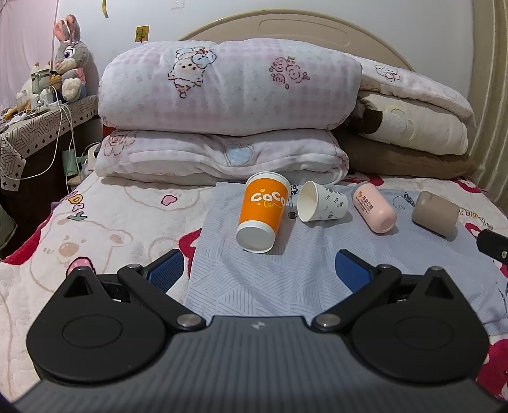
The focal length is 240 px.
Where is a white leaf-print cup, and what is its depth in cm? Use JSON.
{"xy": [322, 202], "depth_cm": 40.2}
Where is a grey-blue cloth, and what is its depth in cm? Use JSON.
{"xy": [286, 280], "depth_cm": 32.4}
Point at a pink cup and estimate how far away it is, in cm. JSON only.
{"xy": [375, 208], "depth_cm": 40.6}
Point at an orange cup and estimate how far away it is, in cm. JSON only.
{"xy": [262, 211], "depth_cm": 36.4}
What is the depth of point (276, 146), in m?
0.527
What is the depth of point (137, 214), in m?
0.446
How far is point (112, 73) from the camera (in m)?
0.411
